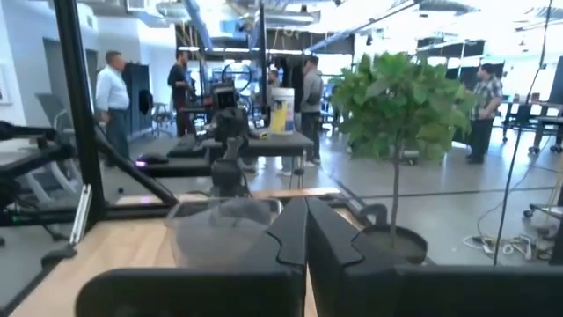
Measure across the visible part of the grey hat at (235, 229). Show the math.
Real size: about 20.7 cm
Opposite edges: (178, 252), (271, 216)
Size in the image = sqrt((271 - 178)^2 + (252 - 216)^2) = 100 px
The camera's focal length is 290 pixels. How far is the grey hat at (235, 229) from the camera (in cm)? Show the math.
Distance from the camera = focal length * real size / size in the image = 290 * 20.7 / 100 = 60.0 cm
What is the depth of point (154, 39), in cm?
501.0
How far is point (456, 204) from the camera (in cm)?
298.8
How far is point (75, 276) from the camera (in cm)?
56.4
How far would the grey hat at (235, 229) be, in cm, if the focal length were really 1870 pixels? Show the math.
Distance from the camera = focal length * real size / size in the image = 1870 * 20.7 / 100 = 387.1 cm
